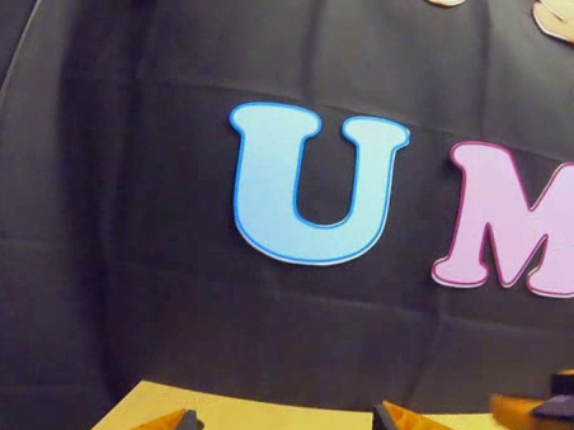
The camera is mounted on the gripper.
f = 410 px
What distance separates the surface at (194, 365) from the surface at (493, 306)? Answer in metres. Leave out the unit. 0.621
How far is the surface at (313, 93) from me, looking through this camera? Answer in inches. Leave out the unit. 29.1
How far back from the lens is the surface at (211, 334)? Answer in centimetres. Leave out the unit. 74.1
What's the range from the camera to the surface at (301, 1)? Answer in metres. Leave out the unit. 0.733
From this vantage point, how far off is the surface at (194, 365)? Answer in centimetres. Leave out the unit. 74.4
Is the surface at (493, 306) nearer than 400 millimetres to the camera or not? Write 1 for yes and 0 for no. 0
